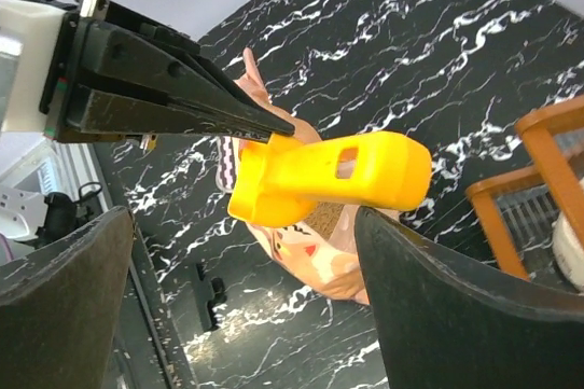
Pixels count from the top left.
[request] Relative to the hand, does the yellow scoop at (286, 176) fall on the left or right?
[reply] Right.
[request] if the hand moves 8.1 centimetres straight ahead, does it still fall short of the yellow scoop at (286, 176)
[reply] No.
